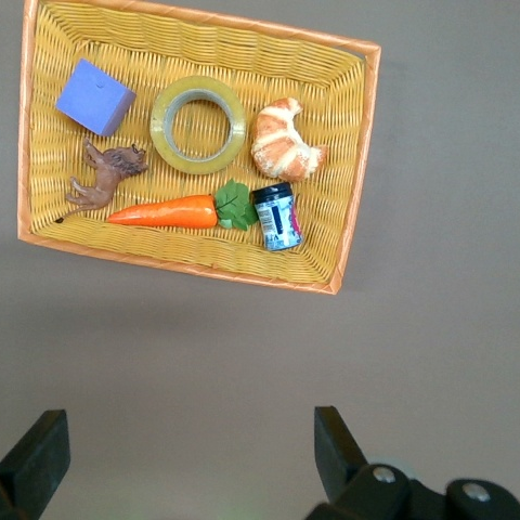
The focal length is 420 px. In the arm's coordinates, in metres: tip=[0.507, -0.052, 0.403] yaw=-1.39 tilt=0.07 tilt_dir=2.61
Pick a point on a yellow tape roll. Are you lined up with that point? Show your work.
Yellow tape roll: pixel (190, 89)
Where the gripper would land: (221, 263)
Error right in the picture ≈ -0.034 m
Error up in the picture ≈ 0.200 m
Picture right, in the arm's axes = (cos(yaw), sin(yaw)) = (cos(-1.39), sin(-1.39)) = (0.180, -0.984)
Picture up, in the arm's axes = (-sin(yaw), cos(yaw)) = (0.984, 0.180)
Move = error right * picture right + error up * picture up = -0.034 * (0.180, -0.984) + 0.200 * (0.984, 0.180) = (0.191, 0.069) m
Target = tip + move = (0.507, -0.052) + (0.191, 0.069) = (0.698, 0.017) m
Length of the move = sqrt(0.191^2 + 0.069^2) = 0.203 m
Lined up (within 0.02 m)? 0.203 >= 0.02, so no
